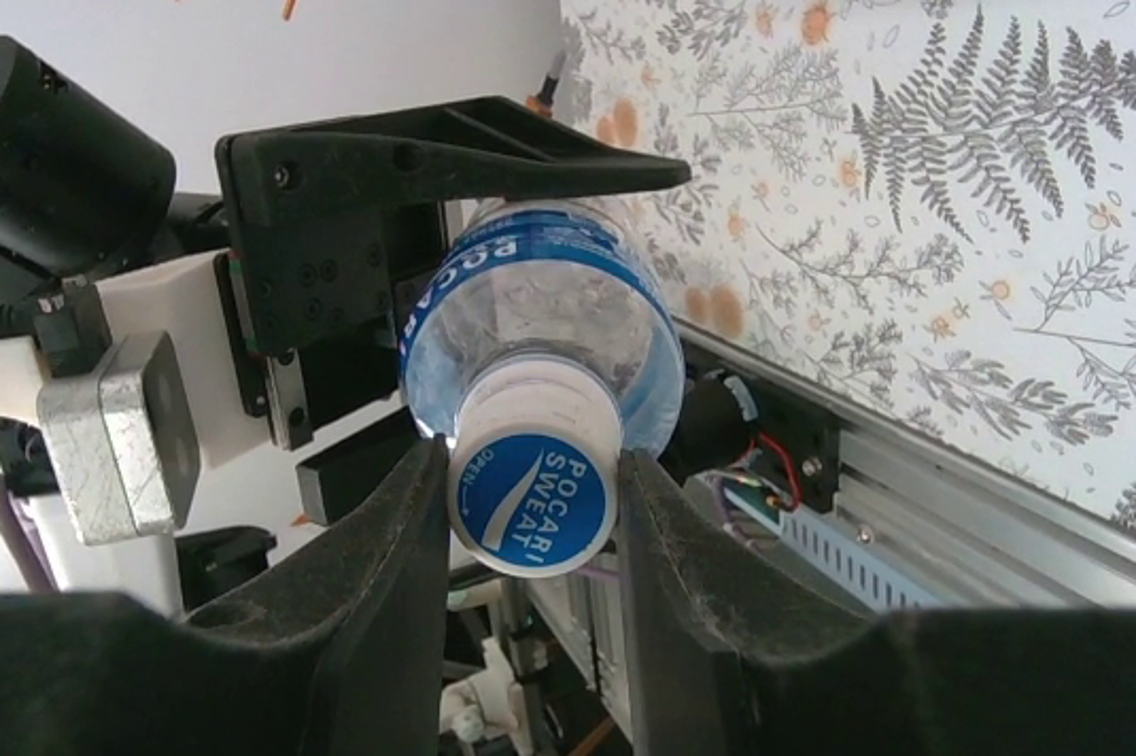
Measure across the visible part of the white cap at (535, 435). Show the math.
Physical span ≈ 3.8 cm
Opposite edges: (527, 576), (541, 356)
Span in the image = sqrt((541 - 527)^2 + (576 - 356)^2) = 220 px
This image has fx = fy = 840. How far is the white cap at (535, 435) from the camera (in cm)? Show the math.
Distance = focal length * physical span / span in the image = 840 * 3.8 / 220 = 14.5 cm
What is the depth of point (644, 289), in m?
0.17
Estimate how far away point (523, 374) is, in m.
0.15
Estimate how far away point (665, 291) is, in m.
0.67
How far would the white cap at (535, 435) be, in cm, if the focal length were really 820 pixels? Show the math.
Distance = focal length * physical span / span in the image = 820 * 3.8 / 220 = 14.2 cm
